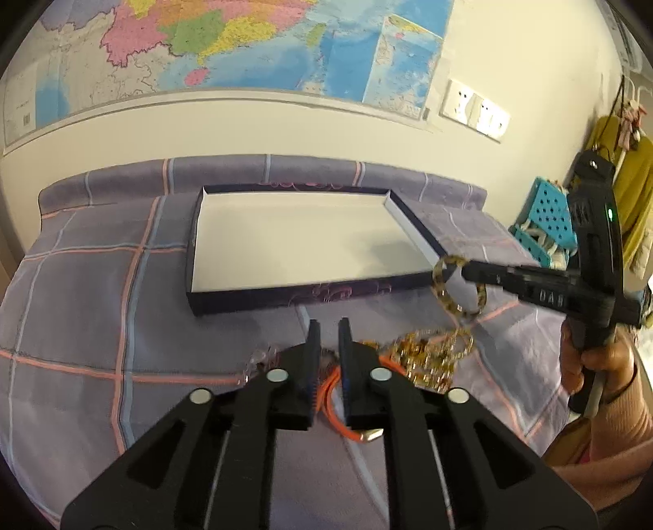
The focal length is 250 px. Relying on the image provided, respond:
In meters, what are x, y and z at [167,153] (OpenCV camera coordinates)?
(-0.263, -0.179, 0.318)

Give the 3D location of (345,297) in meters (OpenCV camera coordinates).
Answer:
(0.016, 0.034, 0.245)

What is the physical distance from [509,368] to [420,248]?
206 mm

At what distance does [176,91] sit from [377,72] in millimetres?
328

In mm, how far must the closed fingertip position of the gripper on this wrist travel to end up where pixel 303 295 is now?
93

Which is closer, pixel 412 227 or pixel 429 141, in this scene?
pixel 412 227

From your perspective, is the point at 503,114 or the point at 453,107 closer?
the point at 453,107

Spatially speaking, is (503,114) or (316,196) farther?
(503,114)

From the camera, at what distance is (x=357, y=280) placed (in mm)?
230

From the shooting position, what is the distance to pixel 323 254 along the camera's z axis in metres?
0.290

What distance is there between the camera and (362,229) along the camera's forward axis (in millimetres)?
347

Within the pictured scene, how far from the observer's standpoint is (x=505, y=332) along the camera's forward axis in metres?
0.253

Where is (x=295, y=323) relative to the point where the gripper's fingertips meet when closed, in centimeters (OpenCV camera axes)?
(-2.9, 1.9, 8.7)

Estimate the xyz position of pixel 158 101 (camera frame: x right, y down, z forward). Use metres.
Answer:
(-0.260, -0.247, 0.255)

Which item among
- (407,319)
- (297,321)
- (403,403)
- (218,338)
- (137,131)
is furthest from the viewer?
(137,131)

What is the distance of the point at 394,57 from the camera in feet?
1.034

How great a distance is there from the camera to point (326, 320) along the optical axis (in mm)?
227

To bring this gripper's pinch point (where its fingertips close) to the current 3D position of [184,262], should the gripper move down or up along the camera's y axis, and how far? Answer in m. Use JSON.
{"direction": "up", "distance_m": 0.036}

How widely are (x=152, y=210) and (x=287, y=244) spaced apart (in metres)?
0.200

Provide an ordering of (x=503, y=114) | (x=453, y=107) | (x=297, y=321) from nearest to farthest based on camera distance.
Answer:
(x=297, y=321) < (x=453, y=107) < (x=503, y=114)

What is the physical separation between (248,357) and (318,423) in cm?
7.5

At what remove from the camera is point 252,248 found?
0.271 metres

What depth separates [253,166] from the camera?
372 millimetres

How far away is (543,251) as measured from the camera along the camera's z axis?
665 millimetres

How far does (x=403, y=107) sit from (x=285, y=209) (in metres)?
0.301

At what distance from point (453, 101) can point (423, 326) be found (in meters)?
0.461

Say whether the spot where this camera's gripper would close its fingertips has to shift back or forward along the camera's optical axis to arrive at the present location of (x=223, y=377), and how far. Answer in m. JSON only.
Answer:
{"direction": "forward", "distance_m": 0.033}
